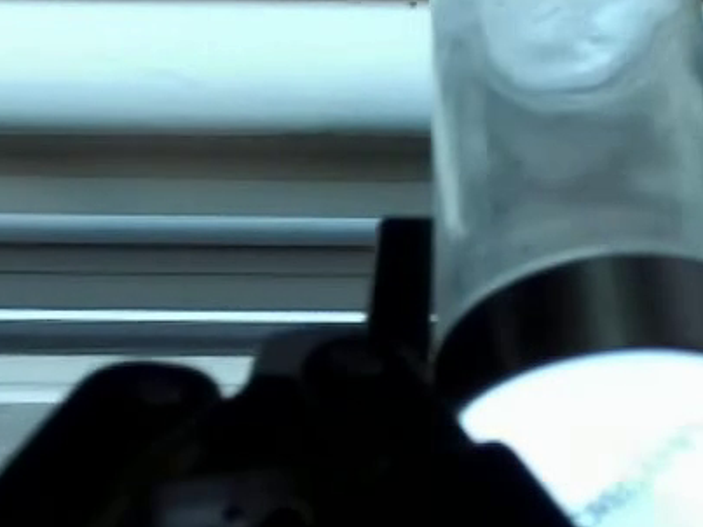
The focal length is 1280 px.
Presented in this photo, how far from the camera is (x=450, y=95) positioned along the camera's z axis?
181mm

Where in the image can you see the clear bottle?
(588, 154)

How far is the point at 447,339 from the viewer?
0.150 metres

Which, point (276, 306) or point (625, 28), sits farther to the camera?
point (276, 306)

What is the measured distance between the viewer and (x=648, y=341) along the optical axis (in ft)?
0.448

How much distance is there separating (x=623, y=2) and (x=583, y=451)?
6.9 centimetres

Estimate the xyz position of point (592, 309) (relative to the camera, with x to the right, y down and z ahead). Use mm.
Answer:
(26, 5, 140)

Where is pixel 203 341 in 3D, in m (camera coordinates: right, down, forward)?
(-0.047, 0.024, 0.411)

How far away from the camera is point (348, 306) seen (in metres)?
0.403

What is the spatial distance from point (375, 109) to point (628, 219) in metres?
0.263

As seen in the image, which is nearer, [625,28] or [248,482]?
[248,482]

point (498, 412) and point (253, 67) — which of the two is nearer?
point (498, 412)

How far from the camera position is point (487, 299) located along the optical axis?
0.148m

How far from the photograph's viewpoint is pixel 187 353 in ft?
1.351

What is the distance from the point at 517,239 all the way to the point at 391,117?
0.864 feet

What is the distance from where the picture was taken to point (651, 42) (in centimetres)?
17.5

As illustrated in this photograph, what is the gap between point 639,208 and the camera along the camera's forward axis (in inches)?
5.94
